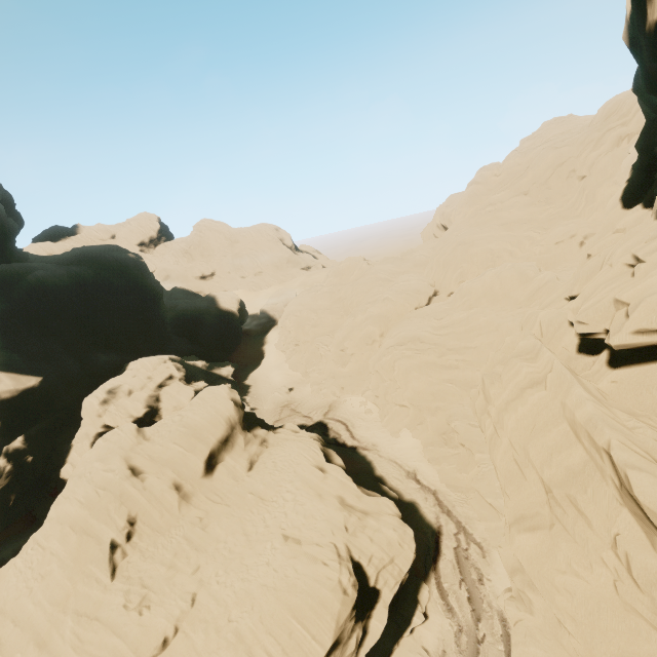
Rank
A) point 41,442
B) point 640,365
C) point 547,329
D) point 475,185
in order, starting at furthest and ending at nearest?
point 475,185
point 41,442
point 547,329
point 640,365

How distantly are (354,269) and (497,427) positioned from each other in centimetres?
4371

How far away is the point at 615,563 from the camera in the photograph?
27.9ft

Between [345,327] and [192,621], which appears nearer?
[192,621]

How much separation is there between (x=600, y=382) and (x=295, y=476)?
19539 millimetres

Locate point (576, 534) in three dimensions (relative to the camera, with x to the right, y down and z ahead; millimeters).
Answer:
(7116, 5908, 9430)

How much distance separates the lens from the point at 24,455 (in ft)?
112

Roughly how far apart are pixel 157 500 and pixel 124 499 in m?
1.89

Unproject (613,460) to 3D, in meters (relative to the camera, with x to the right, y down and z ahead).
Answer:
(6.28, 2.91, 7.24)

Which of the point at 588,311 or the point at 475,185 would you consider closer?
the point at 588,311

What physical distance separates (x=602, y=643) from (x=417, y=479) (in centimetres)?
2039

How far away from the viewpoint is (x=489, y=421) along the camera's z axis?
13.4 meters

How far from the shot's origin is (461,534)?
23.5 meters

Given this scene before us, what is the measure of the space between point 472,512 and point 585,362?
1854 centimetres

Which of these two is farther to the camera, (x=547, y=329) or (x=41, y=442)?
(x=41, y=442)

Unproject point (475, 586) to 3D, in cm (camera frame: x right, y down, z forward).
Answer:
(928, 1626, 2069)

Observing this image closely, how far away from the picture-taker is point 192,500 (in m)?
21.9

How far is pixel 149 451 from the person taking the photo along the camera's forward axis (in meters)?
23.9

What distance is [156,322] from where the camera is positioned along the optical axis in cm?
5781

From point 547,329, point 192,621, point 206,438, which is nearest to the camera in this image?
point 547,329

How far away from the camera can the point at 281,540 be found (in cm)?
1889

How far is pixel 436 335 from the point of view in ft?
109

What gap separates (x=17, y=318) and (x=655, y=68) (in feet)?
202
